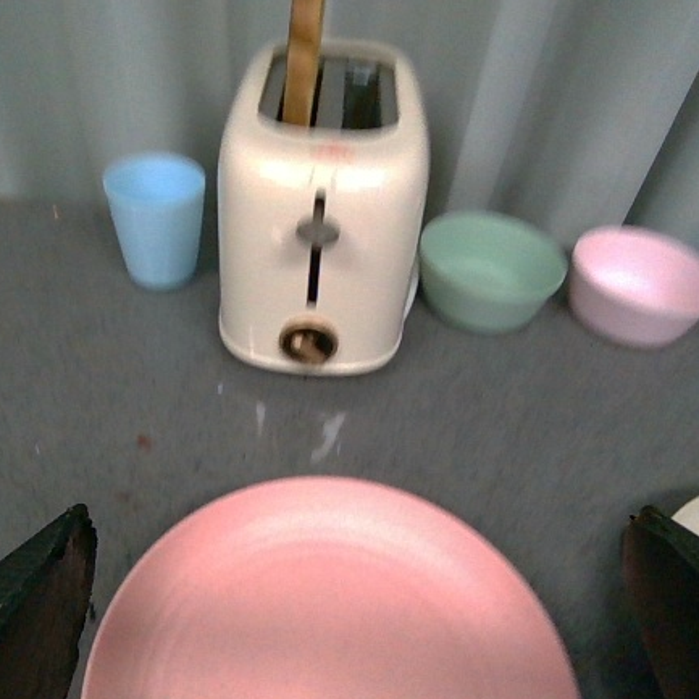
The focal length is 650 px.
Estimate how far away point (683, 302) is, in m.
0.550
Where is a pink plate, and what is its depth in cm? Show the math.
Position in the image: (318, 623)
Edges: (100, 625), (552, 625)
Size in the image = 552 - 100 = 452 px
Physical size ≈ 22.6 cm
Distance from the camera = focal length * physical size / size in the image = 650 * 22.6 / 452 = 32.5 cm
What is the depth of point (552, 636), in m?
0.323
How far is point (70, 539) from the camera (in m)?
0.088
